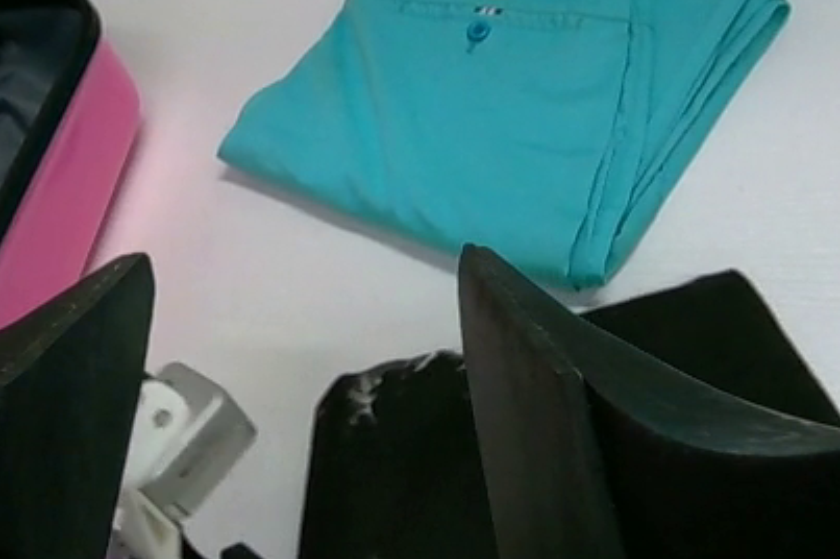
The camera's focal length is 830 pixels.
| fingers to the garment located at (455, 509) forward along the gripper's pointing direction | 4 cm |
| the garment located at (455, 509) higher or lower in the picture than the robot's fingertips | Lower |
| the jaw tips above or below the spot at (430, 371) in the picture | Above |
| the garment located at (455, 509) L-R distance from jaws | Right: 6 cm |
